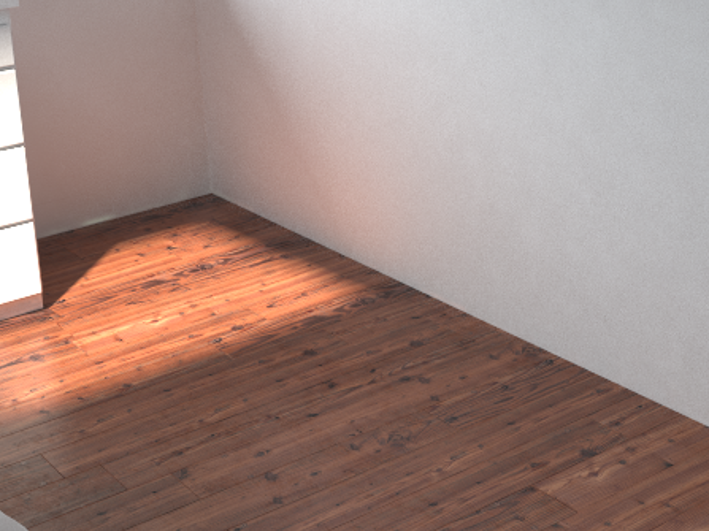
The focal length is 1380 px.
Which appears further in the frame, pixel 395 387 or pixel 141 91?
pixel 141 91

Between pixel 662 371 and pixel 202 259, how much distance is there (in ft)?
5.19

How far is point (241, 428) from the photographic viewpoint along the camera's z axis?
125 inches

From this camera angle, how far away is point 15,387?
3.45 metres

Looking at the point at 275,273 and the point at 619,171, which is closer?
the point at 619,171

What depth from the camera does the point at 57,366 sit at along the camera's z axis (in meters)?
3.54

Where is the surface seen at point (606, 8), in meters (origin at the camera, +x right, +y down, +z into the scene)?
(0.54, -0.54, 2.89)

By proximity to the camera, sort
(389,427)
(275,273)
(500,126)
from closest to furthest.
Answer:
(389,427)
(500,126)
(275,273)

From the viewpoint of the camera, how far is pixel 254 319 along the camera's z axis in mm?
3719

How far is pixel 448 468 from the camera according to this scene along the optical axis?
2931mm

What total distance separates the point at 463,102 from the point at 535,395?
0.73 meters

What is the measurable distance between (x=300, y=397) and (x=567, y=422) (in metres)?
0.62

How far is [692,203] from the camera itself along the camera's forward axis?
2847 mm

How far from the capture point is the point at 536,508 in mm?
2765

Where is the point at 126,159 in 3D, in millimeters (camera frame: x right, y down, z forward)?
(-739, -347, 4536)

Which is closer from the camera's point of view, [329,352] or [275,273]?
[329,352]

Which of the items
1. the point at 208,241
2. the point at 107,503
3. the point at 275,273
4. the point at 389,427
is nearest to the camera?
the point at 107,503

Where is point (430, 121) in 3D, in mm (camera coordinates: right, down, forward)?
(195, -369, 3556)

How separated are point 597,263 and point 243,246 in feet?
4.59

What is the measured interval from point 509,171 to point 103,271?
4.52ft

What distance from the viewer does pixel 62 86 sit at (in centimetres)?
434

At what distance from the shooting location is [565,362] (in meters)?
3.34

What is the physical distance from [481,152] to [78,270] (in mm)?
1373
